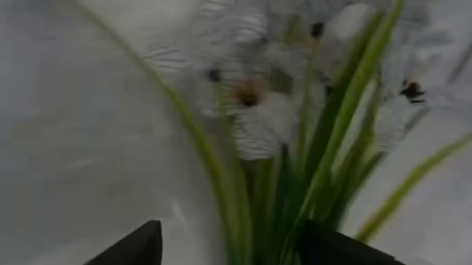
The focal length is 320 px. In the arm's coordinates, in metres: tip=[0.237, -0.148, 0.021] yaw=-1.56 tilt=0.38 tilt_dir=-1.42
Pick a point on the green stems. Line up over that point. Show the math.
Green stems: pixel (279, 224)
Going straight down, the gripper lands at: (202, 205)
Error right in the picture ≈ 0.024 m
Error up in the picture ≈ -0.004 m
Picture right, in the arm's axes = (cos(yaw), sin(yaw)) = (cos(-1.56), sin(-1.56)) = (0.011, -1.000)
Picture up, in the arm's axes = (-sin(yaw), cos(yaw)) = (1.000, 0.011)
Move = error right × picture right + error up × picture up = 0.024 × (0.011, -1.000) + (-0.004) × (1.000, 0.011) = (-0.004, -0.024) m
New position = tip + move = (0.237, -0.148) + (-0.004, -0.024) = (0.233, -0.172) m
Distance to move = √((-0.004)² + (-0.024)²) = 0.024 m
Lined up to begin with (within 0.02 m)? 0.024 ≥ 0.02, so no
